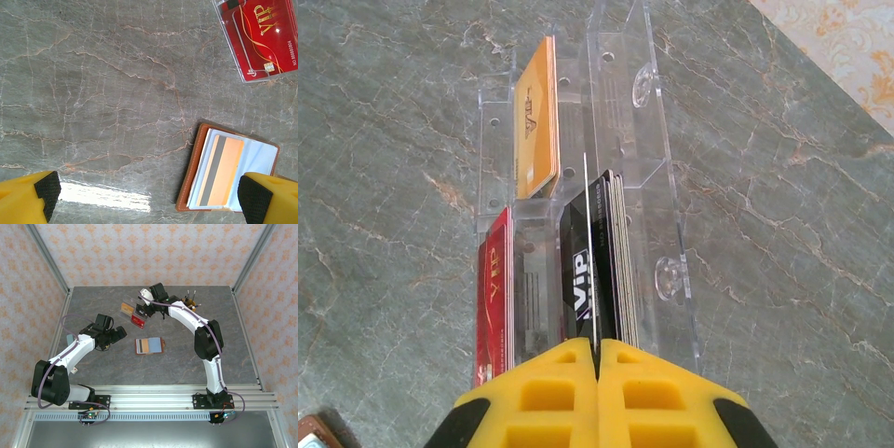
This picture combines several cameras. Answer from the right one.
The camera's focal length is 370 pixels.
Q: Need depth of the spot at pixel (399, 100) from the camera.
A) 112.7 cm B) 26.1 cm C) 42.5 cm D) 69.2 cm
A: B
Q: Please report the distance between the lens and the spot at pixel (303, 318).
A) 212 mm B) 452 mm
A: A
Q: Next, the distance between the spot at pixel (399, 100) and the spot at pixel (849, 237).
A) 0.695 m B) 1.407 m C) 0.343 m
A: C
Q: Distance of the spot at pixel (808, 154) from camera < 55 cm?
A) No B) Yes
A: B
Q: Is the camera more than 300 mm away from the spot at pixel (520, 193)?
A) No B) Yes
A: A
